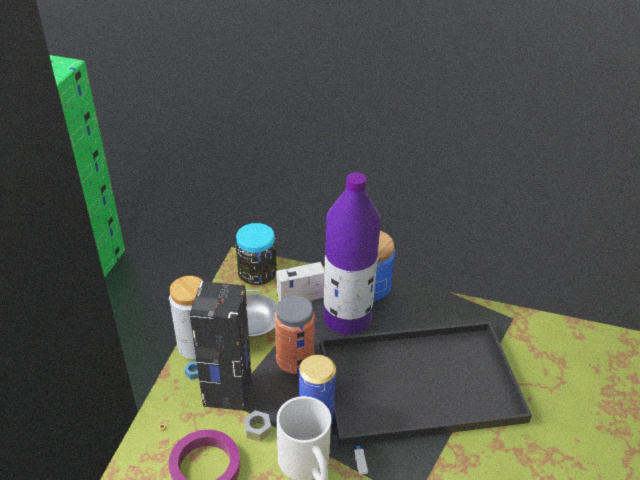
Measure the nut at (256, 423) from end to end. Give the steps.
Real size: about 4.6 cm
Opposite edges: (255, 411), (259, 441)
Size in pixels = sqrt((259 - 255)^2 + (441 - 411)^2) = 30 px
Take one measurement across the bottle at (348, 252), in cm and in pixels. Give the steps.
Real size: about 8.5 cm
Opposite edges: (325, 252), (377, 254)
Size in pixels = sqrt((377 - 325)^2 + (254 - 252)^2) = 52 px
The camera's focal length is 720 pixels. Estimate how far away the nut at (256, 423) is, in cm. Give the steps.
Depth = focal length * real size / size in pixels = 720 * 4.6 / 30 = 110.4 cm
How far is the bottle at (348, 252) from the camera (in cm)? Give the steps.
Depth = focal length * real size / size in pixels = 720 * 8.5 / 52 = 117.7 cm
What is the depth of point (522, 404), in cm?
115.4
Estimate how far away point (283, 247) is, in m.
2.730
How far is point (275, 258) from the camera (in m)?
1.354
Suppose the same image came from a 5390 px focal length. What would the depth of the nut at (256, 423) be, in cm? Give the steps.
Depth = focal length * real size / size in pixels = 5390 * 4.6 / 30 = 826.5 cm
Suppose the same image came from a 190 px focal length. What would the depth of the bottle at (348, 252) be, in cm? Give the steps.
Depth = focal length * real size / size in pixels = 190 * 8.5 / 52 = 31.1 cm
